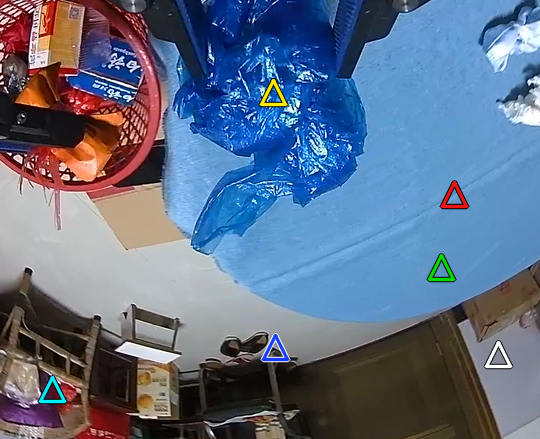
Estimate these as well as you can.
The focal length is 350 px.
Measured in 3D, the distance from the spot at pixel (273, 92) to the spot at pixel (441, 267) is 0.51 meters.
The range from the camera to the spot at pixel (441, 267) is 0.51 meters.
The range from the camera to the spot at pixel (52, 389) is 1.32 meters.
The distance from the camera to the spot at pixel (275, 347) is 2.24 meters.
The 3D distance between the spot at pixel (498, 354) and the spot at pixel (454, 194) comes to 2.34 meters.
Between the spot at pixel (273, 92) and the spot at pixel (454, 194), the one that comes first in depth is the spot at pixel (273, 92).
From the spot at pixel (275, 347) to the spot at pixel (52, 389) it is 1.42 meters.
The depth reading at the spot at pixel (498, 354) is 1.95 meters.
